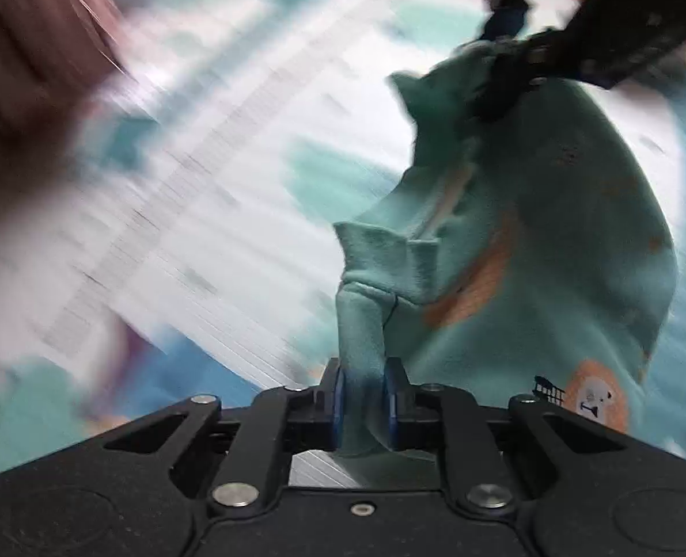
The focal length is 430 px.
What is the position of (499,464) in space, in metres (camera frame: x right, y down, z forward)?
(0.028, 0.033, 0.068)

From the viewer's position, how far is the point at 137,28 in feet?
3.143

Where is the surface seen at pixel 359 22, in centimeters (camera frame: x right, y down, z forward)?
(2.8, -48.8, 71.3)

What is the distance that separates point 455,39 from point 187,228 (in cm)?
53.3

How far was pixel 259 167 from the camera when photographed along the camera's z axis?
55.5 cm

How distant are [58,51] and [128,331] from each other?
0.575 metres

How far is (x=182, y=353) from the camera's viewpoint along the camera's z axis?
44.2 centimetres

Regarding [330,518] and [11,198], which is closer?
[330,518]

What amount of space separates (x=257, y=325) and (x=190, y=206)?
212 millimetres

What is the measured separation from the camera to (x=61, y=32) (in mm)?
544

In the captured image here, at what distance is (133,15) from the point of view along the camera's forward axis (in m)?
0.980

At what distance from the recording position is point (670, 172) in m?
0.430

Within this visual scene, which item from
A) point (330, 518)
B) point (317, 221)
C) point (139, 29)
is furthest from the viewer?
point (139, 29)

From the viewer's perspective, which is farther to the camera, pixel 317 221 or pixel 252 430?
pixel 317 221

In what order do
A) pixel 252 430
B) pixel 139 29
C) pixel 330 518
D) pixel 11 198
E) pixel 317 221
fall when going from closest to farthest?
pixel 330 518 → pixel 252 430 → pixel 317 221 → pixel 11 198 → pixel 139 29

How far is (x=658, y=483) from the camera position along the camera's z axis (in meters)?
0.053

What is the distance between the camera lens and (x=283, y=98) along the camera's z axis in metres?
0.624

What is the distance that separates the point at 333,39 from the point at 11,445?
83.5cm

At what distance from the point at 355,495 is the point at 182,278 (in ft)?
1.544

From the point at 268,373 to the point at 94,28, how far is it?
2.105 ft

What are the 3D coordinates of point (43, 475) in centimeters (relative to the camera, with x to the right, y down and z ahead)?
(-5.3, 3.5, 5.6)

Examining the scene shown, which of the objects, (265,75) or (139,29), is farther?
(139,29)

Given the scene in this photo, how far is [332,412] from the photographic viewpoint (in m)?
0.101
